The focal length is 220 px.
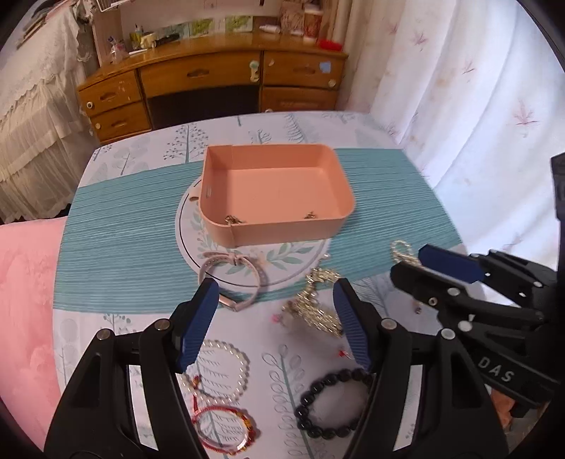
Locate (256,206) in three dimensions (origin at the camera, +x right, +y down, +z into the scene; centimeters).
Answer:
(-2.9, -2.4, 31.2)

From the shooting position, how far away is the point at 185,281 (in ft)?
0.807

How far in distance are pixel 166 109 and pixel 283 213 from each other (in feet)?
3.033

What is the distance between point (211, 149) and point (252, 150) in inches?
2.49

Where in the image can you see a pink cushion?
(25,300)

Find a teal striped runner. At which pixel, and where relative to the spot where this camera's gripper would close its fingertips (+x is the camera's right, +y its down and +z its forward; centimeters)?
(120,240), offset (-23.6, -0.9, 13.5)

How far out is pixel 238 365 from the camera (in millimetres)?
198

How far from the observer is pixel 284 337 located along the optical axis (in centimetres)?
22.0

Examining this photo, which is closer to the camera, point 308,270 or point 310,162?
point 308,270

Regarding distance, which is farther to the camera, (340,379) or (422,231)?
(422,231)

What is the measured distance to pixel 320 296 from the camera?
0.249 meters

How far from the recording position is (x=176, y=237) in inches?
10.94

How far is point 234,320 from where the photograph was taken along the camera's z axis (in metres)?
0.226

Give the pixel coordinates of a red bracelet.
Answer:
(223,427)

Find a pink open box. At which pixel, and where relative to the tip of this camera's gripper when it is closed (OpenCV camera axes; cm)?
(279,183), offset (0.5, -9.7, 20.8)

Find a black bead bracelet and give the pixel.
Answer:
[331, 403]

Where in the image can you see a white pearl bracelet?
(220, 367)

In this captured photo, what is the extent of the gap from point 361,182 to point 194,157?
0.305 m

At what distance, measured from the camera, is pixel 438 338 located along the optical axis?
0.202ft

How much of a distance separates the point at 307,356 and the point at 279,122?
0.437 m

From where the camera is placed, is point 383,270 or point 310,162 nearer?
point 383,270

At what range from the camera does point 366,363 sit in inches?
2.52

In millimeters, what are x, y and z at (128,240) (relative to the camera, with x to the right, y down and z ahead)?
(-219, 26, 266)
